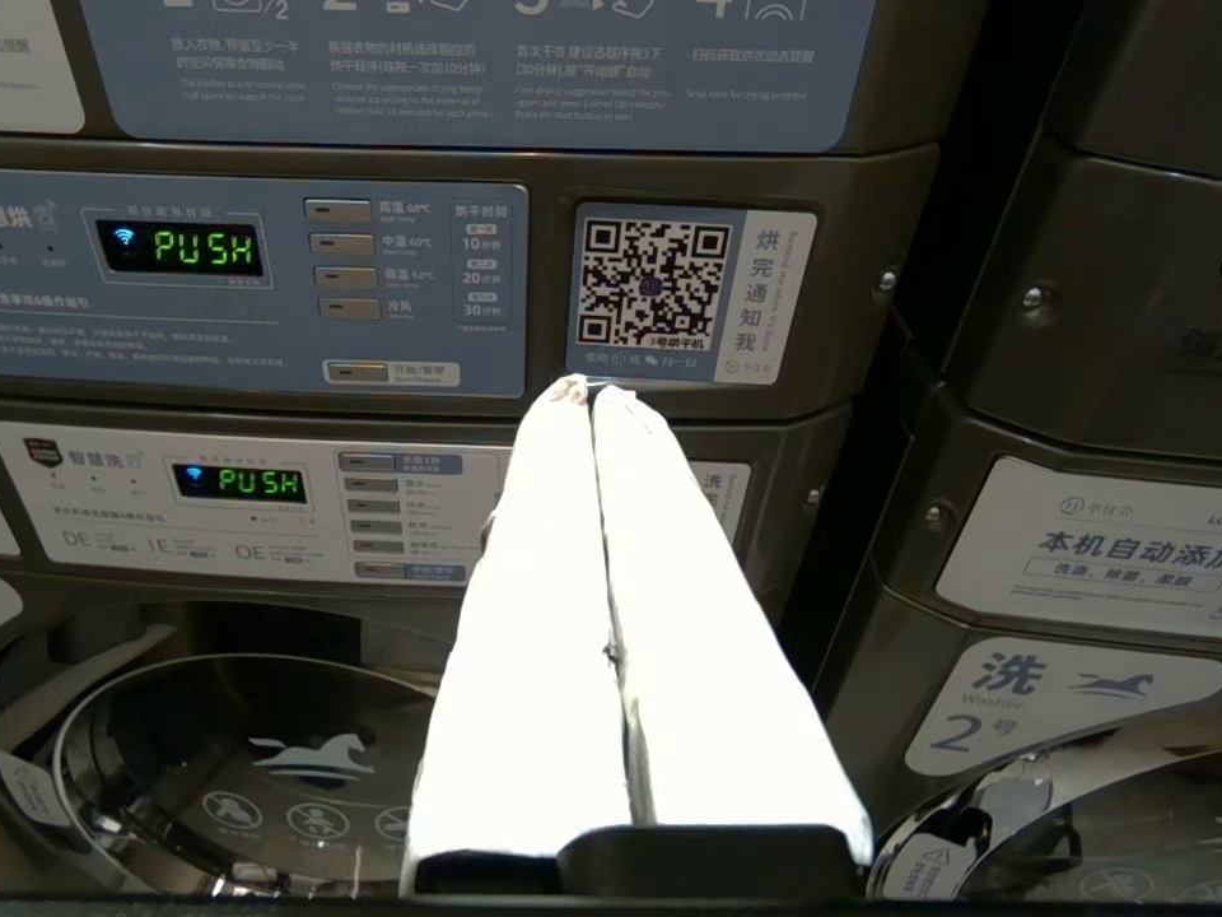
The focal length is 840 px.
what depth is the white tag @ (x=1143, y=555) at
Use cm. 43.6 cm
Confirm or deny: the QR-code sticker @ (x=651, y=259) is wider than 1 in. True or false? true
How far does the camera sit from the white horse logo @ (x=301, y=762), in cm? 65.7 cm
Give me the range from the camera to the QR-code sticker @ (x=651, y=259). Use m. 0.358 m
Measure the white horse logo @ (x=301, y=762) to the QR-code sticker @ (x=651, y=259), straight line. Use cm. 49.5 cm
